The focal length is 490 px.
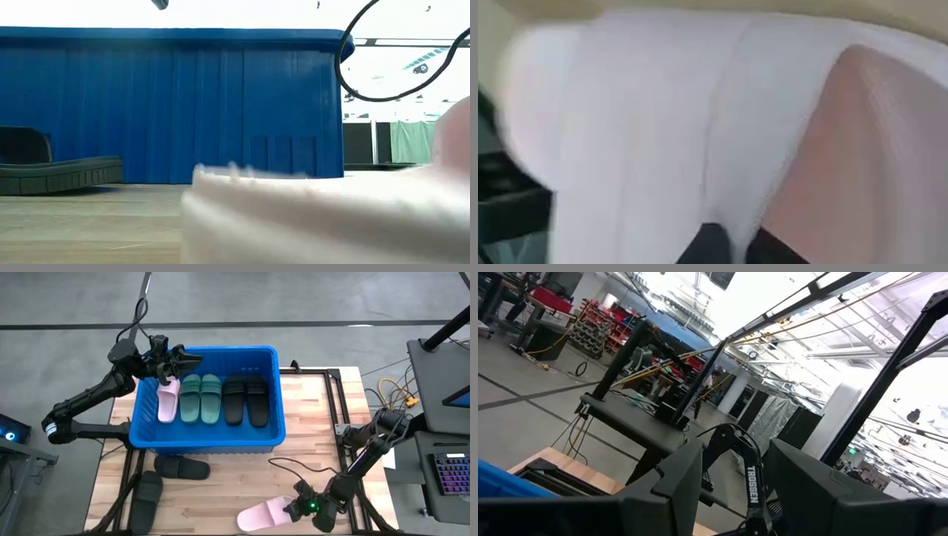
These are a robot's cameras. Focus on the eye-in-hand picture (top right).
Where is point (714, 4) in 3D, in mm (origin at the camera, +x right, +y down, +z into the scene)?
(0, -47, 182)

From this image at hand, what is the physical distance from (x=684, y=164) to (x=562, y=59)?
0.101 m

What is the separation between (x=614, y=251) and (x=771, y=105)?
0.206 ft

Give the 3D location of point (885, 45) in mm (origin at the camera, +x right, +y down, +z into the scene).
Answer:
(42, -21, 120)

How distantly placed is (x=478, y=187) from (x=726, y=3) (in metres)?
0.152

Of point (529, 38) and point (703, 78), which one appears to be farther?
point (529, 38)

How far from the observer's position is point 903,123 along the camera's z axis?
0.128 meters

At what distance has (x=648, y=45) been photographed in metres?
0.136

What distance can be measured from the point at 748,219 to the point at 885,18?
0.254ft

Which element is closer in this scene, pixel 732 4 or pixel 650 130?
pixel 650 130

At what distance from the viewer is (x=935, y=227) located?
12.8 cm

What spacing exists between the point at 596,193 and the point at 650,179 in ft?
0.075

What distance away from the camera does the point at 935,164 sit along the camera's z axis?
126 mm

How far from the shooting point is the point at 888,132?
0.131 m

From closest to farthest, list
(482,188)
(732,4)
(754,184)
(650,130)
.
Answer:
(754,184) < (650,130) < (732,4) < (482,188)

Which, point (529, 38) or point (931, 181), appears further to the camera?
point (529, 38)

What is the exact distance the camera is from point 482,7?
312mm

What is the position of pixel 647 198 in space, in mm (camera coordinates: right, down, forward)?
(-17, 17, 126)

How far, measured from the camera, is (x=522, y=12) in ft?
0.918

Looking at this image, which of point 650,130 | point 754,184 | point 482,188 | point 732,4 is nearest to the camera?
point 754,184

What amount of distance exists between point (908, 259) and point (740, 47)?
75 millimetres

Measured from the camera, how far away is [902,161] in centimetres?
13.2

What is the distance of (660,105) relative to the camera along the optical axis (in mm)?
125
